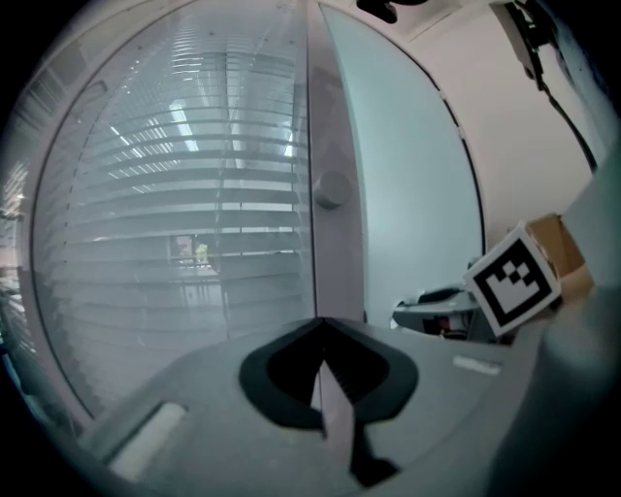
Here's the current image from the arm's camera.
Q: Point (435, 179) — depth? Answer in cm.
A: 24.6
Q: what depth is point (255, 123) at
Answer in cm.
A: 11.4
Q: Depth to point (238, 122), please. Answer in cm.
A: 11.7
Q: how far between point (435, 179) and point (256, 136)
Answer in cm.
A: 34.4
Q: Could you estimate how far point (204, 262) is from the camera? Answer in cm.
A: 10.1
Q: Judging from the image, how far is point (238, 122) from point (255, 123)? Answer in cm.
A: 2.4
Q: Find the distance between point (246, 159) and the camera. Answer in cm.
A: 11.4
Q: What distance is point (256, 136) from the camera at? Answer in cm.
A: 11.8
